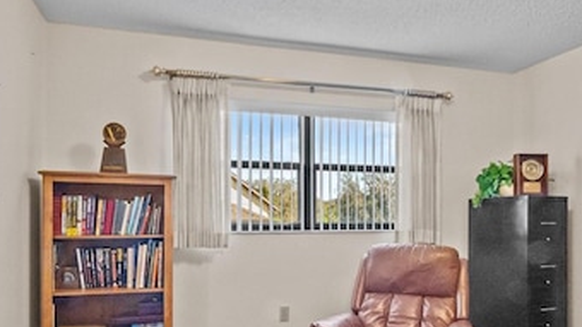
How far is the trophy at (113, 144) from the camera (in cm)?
313.9
